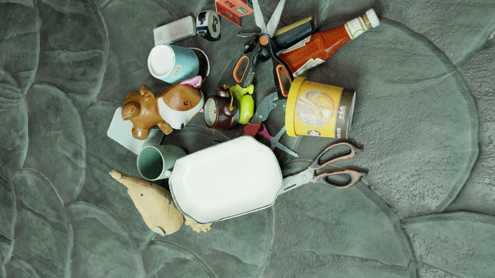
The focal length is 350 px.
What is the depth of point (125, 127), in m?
0.883
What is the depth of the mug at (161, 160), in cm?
86.6
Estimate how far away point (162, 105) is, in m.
0.754
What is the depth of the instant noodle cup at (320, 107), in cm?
68.7
